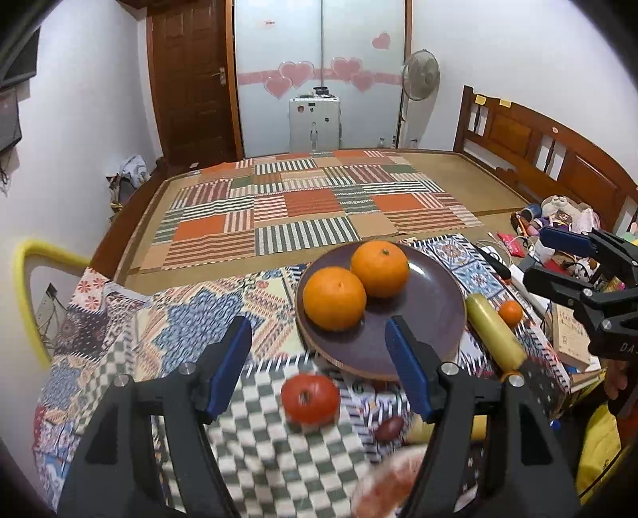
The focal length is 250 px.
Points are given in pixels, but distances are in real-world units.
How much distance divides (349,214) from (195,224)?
1.687ft

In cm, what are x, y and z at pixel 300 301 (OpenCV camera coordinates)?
(-2.1, 4.7, 25.8)

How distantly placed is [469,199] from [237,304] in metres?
1.009

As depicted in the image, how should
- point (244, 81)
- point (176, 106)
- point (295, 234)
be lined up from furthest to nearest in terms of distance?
point (176, 106), point (244, 81), point (295, 234)

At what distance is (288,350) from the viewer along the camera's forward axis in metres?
0.240

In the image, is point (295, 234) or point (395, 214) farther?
point (395, 214)

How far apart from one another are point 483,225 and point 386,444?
85.1cm

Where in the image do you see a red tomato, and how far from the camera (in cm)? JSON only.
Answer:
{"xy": [310, 397], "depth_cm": 16.2}

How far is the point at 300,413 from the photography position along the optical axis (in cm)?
15.8

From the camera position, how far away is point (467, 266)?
0.327 metres

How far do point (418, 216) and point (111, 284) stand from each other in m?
0.948

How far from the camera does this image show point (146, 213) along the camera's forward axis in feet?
2.656

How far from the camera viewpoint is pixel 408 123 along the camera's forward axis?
180.8cm

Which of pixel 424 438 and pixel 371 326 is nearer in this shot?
pixel 424 438

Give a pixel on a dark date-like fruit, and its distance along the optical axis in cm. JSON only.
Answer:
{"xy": [389, 428], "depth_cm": 16.0}

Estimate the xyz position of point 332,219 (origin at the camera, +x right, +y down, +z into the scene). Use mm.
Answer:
(40, -114, 749)

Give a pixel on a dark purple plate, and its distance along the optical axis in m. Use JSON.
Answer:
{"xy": [431, 315], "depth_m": 0.254}

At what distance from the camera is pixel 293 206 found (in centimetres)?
80.8

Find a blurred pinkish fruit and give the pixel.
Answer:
[389,484]

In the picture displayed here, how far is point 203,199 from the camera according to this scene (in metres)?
0.873

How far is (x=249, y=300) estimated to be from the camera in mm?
292
